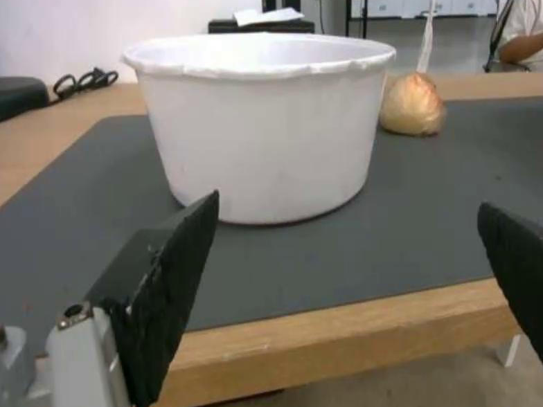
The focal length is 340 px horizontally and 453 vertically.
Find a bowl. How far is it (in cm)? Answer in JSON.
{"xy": [263, 119], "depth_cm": 22.8}
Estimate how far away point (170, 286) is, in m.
0.095
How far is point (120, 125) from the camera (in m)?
0.464
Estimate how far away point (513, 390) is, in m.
1.123
